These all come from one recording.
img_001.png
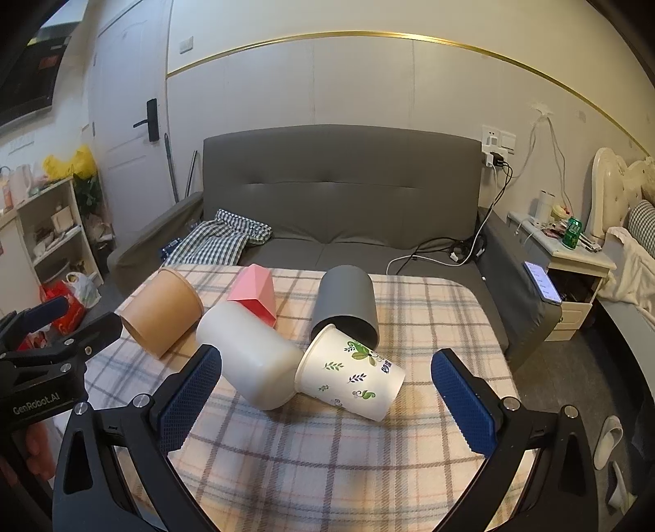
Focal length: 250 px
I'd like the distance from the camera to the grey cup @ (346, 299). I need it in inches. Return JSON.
{"result_in": 9.9}
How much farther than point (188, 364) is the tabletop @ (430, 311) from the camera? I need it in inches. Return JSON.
{"result_in": 9.7}
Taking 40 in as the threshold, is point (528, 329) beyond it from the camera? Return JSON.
{"result": false}
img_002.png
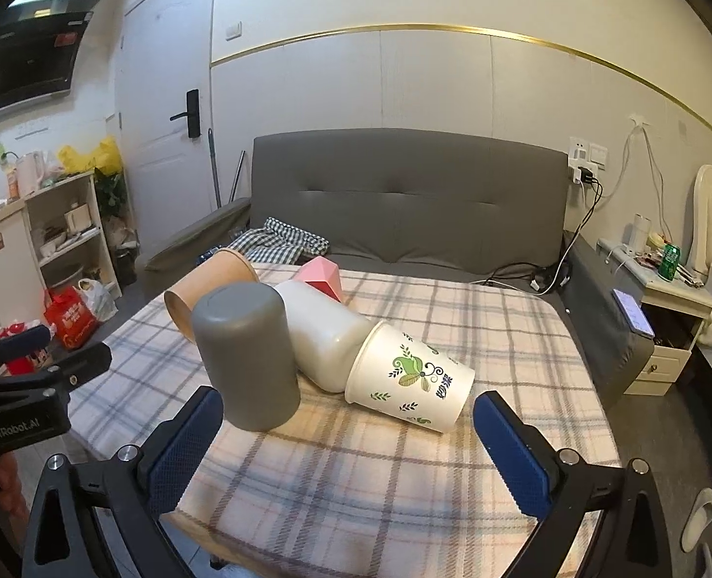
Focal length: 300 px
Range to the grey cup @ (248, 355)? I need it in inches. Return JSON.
{"result_in": 7.0}
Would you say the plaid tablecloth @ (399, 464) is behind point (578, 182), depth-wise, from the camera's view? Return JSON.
{"result": false}
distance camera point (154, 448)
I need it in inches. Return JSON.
{"result_in": 2.3}
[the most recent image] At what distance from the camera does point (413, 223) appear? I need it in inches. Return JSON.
{"result_in": 37.5}
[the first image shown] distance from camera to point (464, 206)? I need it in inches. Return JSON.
{"result_in": 32.0}
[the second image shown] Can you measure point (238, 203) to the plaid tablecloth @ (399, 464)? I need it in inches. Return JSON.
{"result_in": 45.5}
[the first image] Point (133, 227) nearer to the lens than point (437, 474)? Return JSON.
{"result": false}
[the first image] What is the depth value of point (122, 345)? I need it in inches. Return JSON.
{"result_in": 10.2}
